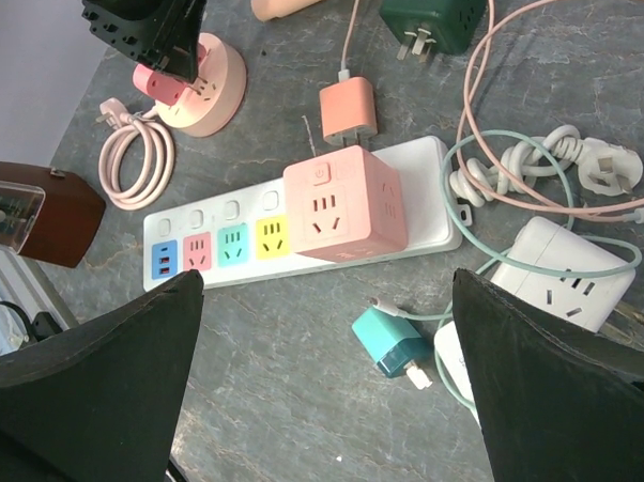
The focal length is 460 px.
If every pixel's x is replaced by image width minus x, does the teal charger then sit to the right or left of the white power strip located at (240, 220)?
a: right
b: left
b
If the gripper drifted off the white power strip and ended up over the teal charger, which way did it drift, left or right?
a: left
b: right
b
